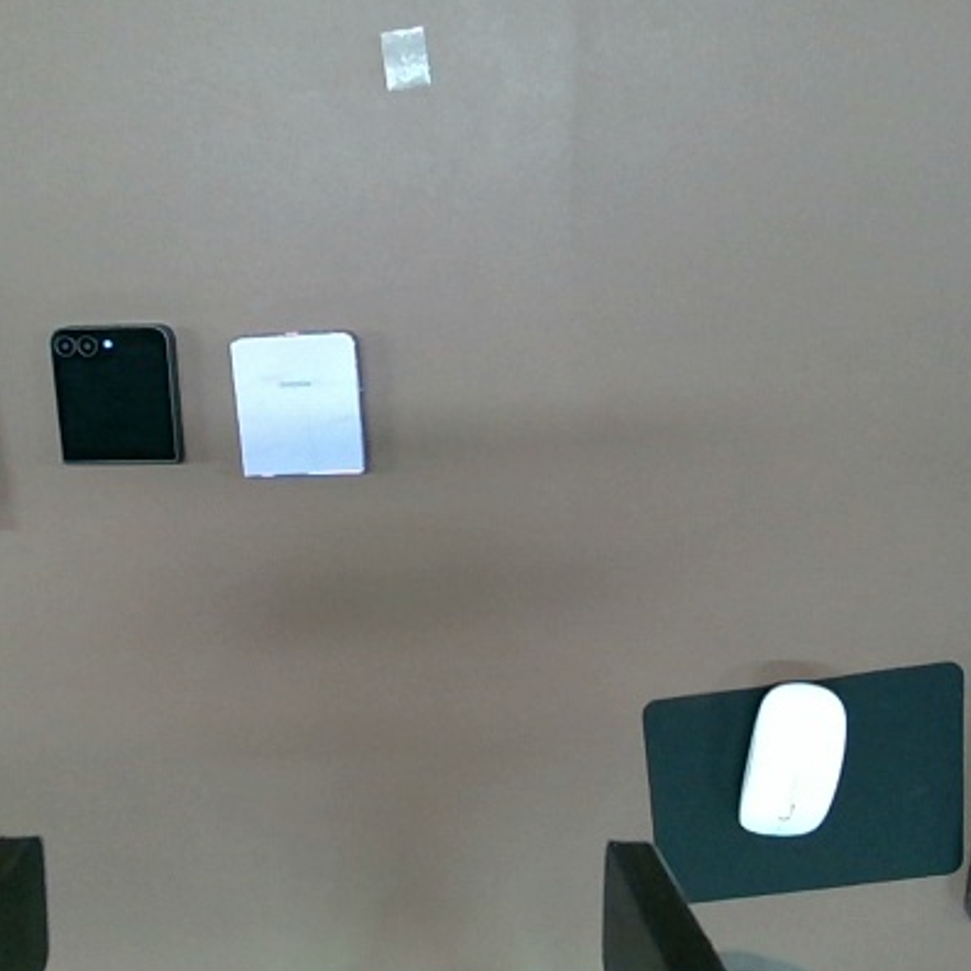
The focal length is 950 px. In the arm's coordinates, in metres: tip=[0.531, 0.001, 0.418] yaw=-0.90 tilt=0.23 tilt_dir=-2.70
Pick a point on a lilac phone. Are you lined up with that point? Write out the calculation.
Lilac phone: pixel (297, 404)
Going straight down, the gripper lands at: (405, 388)
Gap right in the image ~ -0.064 m
Gap up in the image ~ -0.007 m
Image right, in the arm's axes = (cos(yaw), sin(yaw)) = (cos(-0.90), sin(-0.90)) = (0.622, -0.783)
Image up, in the arm's axes = (-sin(yaw), cos(yaw)) = (0.783, 0.622)
Move = gap right * image right + gap up * image up = -0.064 * (0.622, -0.783) + (-0.007) * (0.783, 0.622) = (-0.045, 0.046) m
Target = tip + move = (0.531, 0.001) + (-0.045, 0.046) = (0.486, 0.047) m
Distance to move = sqrt((-0.045)**2 + 0.046**2) = 0.064 m
Lined up (within 0.02 m)? 0.064 >= 0.02, so no
